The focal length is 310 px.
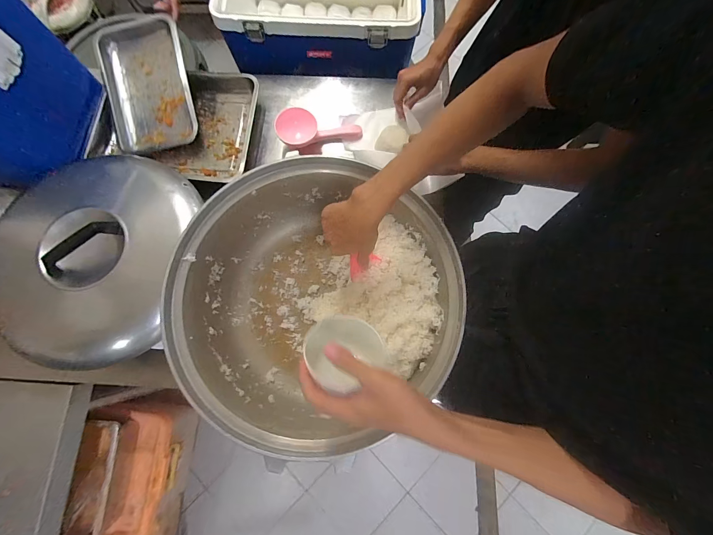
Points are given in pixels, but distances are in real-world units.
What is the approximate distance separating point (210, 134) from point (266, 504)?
159.3 centimetres

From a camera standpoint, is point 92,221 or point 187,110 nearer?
point 92,221

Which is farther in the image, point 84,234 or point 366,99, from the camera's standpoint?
point 366,99

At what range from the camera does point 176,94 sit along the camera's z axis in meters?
0.771

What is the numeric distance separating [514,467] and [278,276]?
527mm

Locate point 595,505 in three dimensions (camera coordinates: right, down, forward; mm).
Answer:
(240, 239, 312)

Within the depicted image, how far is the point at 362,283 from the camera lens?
1.988 ft

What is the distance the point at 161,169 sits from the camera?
0.687 m

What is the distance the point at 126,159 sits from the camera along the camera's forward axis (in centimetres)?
68.9

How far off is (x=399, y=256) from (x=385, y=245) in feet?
0.121

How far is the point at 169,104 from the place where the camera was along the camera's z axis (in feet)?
2.543

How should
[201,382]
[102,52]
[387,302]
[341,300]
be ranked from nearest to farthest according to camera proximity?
[201,382] → [387,302] → [341,300] → [102,52]

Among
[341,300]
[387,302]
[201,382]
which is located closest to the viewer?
[201,382]

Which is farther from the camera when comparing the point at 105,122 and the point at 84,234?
the point at 105,122

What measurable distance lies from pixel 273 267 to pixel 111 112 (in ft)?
1.880

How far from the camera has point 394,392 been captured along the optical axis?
1.041ft

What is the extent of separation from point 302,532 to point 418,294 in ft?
4.942

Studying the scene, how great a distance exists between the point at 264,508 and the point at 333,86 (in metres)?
1.757

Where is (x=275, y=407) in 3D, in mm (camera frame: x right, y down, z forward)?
(-146, 253, 562)

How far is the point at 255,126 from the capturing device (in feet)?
2.602

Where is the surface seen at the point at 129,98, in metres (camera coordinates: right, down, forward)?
(-0.565, -0.421, 0.773)

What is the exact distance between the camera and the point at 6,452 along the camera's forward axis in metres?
0.874

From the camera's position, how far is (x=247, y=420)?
0.477 metres
